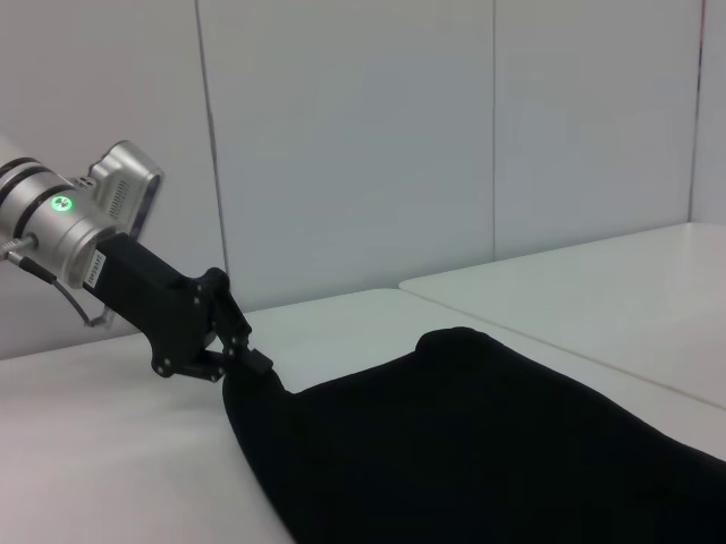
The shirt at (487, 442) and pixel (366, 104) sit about 20.4 inches from each other.
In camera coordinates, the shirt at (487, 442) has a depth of 18.0 inches.
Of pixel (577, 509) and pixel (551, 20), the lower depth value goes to pixel (577, 509).
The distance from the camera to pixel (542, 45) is 37.8 inches.
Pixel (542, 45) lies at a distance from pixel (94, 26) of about 23.0 inches.
